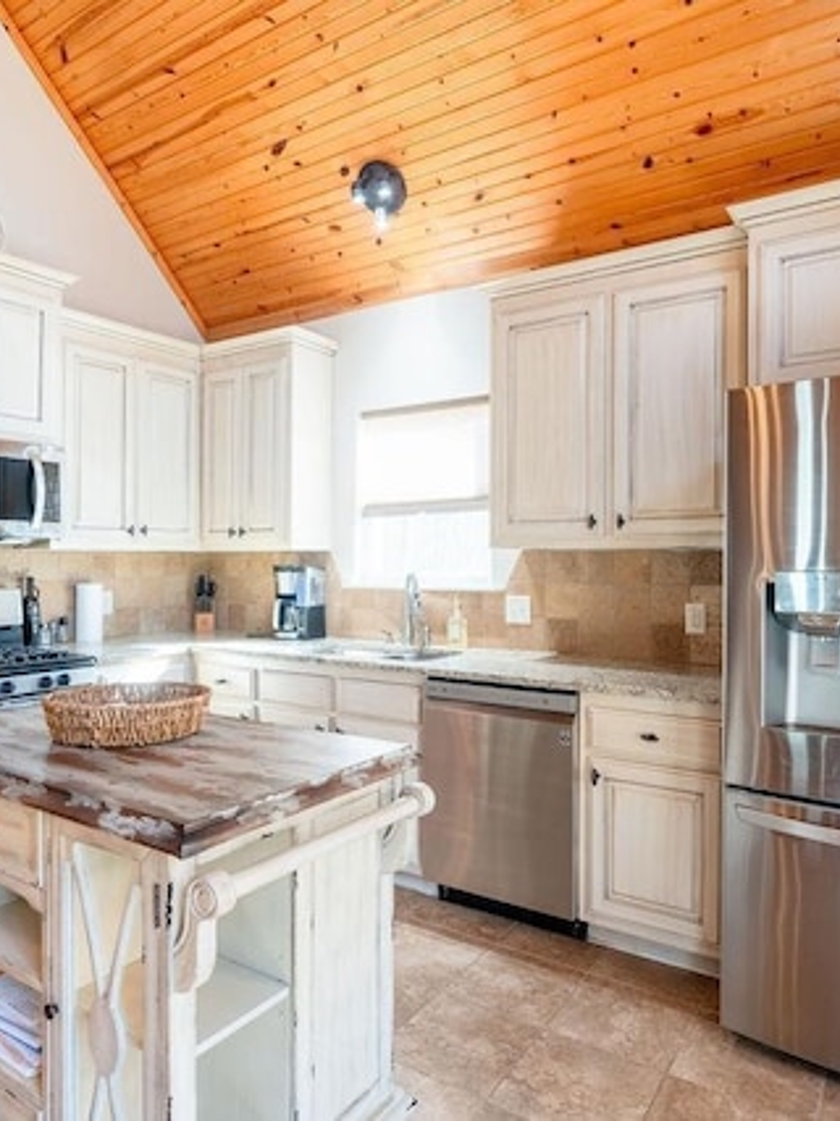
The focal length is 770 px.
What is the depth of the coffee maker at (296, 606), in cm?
400.8
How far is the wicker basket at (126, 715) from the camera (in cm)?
158.9
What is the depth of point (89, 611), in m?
3.826
